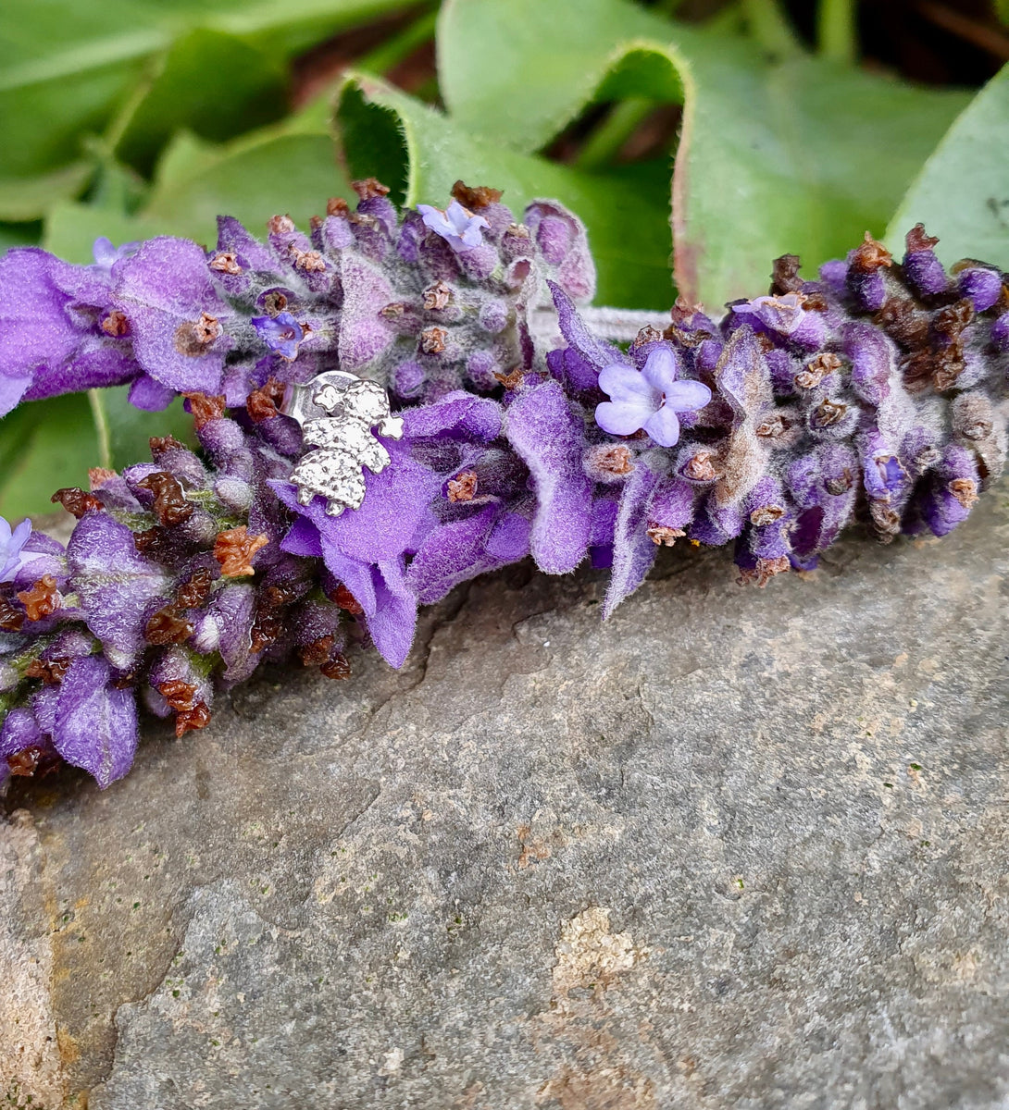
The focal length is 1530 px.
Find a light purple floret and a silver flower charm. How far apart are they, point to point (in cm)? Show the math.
Light purple floret: at (648, 399), depth ≈ 11.1 cm
Silver flower charm: at (340, 437), depth ≈ 11.3 cm
Gap across the image ≈ 2.3 cm
Depth gap = 11.3 - 11.1 = 0.2 cm
Straight-line distance = √(gap across the image² + depth gap²) = √(2.3² + 0.2²) = 2.3 cm
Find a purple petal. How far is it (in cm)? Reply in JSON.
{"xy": [553, 474], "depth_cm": 11.1}
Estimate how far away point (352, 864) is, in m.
0.114
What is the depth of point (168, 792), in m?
0.120
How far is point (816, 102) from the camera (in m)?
0.156
